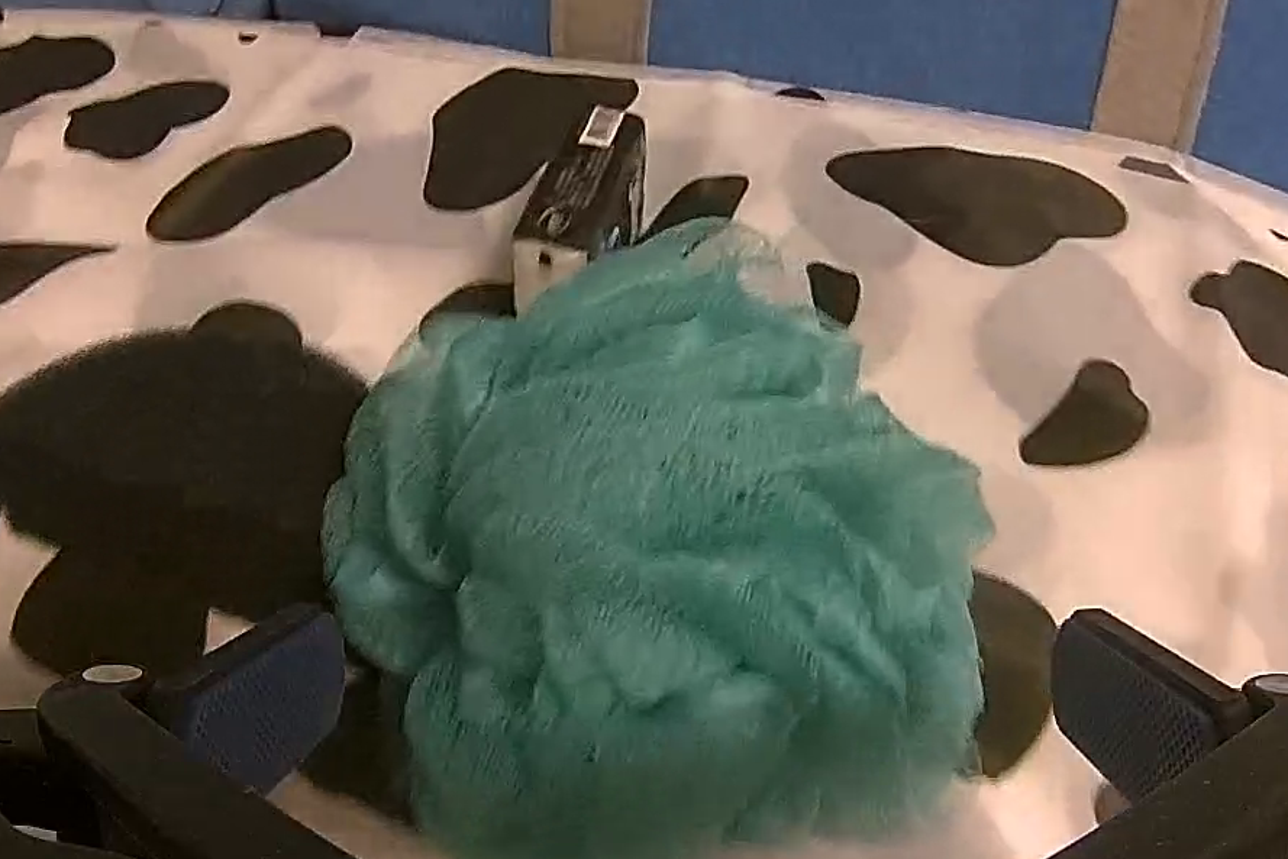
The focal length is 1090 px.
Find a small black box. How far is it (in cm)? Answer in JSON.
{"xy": [588, 202], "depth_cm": 32.5}
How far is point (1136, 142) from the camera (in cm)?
39.6
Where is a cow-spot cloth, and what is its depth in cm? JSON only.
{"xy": [1223, 391], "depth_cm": 29.6}
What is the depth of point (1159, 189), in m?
0.386
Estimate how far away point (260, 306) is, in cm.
34.6
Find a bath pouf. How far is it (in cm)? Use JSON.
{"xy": [661, 565], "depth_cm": 15.7}
